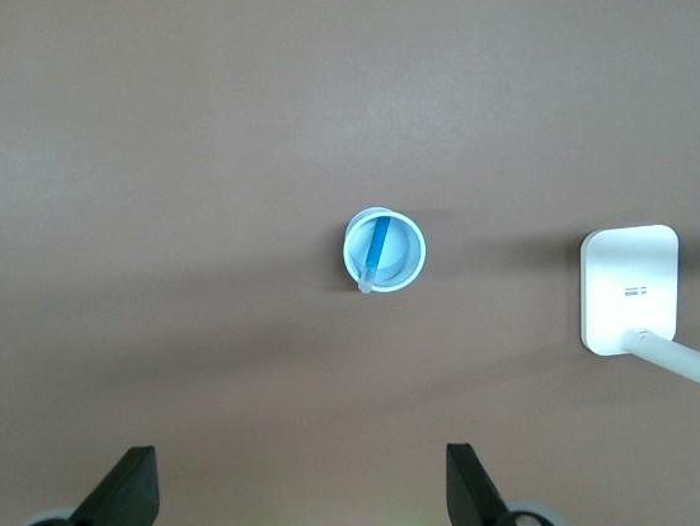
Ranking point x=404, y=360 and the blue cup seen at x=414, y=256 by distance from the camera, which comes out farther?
The more distant is point x=404, y=360.
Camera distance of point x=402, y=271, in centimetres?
About 57.7 centimetres.
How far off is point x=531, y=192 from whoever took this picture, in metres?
The depth is 0.634 metres.
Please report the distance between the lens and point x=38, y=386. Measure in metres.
0.655 metres, roughly.
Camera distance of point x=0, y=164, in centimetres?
Close to 60.6 centimetres.
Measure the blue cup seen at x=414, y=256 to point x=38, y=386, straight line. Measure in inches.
Around 21.3 inches, point to point.
